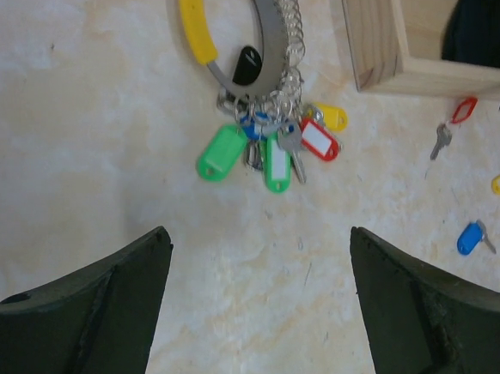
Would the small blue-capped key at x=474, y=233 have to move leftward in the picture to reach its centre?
yes
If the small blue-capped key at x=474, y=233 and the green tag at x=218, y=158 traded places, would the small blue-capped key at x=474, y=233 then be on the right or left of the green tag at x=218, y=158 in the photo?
left
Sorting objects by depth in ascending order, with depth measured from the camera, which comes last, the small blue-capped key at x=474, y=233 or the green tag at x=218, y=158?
the small blue-capped key
